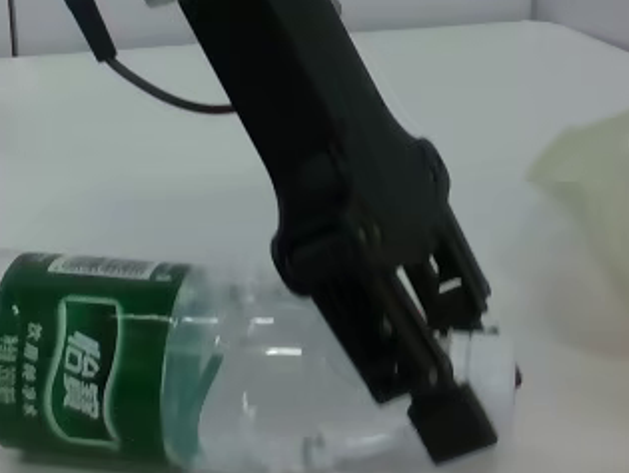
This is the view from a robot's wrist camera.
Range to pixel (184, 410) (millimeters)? It's roughly 342mm from the lens.
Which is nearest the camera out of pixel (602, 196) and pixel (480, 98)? Pixel (602, 196) is nearer.
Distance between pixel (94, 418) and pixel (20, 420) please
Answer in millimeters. Just about 23mm.
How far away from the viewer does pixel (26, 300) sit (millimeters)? 350mm, roughly.
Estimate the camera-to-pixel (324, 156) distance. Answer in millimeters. Close to 315mm.
